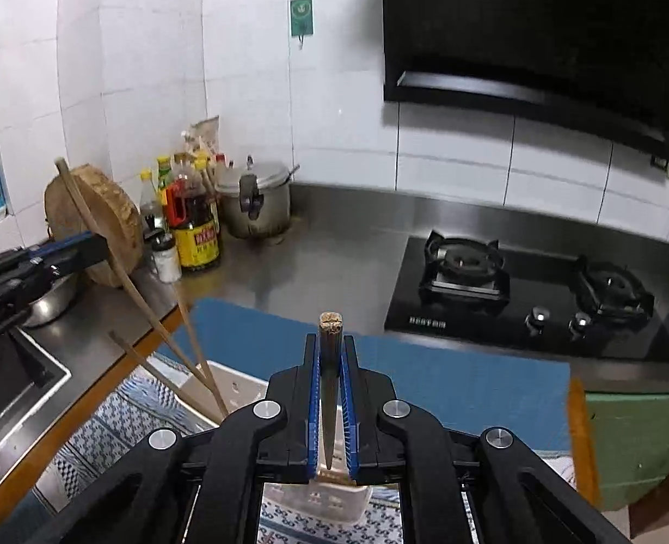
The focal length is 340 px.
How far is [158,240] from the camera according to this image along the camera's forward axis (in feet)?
2.337

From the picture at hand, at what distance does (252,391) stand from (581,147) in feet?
3.250

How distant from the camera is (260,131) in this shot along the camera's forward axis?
3.270ft

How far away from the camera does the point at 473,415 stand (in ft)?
1.332

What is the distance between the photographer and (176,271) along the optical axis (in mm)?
750

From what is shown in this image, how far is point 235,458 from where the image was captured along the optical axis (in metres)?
0.061

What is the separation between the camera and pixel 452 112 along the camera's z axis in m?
0.798

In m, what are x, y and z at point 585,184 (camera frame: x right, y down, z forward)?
(0.737, -0.247, 0.751)

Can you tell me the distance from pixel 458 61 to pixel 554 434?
2.651 ft

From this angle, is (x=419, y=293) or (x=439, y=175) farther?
(x=439, y=175)

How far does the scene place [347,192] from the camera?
99.2cm

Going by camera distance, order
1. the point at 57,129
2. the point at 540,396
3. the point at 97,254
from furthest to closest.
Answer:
the point at 57,129
the point at 540,396
the point at 97,254

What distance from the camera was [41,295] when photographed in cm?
12.3

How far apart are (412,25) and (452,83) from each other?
7.17 inches

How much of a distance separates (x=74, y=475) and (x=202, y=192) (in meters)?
0.655

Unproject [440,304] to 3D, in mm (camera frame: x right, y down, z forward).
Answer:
(221, 69, 676)

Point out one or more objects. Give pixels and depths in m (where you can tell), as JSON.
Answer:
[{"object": "black gas hob", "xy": [528, 305]}, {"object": "blue-and-white patterned cloth", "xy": [120, 414], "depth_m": 0.391}, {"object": "round wooden board", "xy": [103, 220]}, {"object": "pot", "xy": [256, 201], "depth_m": 0.783}, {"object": "holder", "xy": [239, 389], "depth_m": 0.319}, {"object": "blue mat", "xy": [435, 370], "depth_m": 0.471}]
